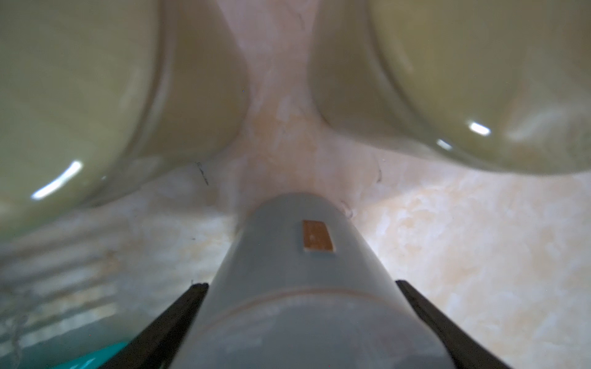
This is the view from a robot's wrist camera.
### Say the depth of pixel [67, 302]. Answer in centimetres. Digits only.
13

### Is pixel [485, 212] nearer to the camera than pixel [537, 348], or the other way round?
pixel [485, 212]

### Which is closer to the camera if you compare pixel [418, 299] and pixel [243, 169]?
pixel [418, 299]

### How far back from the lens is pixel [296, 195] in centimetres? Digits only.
12

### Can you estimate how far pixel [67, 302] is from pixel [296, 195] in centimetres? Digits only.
16

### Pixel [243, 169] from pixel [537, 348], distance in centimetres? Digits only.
26

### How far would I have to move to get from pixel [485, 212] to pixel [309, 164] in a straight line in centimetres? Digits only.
12

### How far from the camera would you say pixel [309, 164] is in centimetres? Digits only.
12

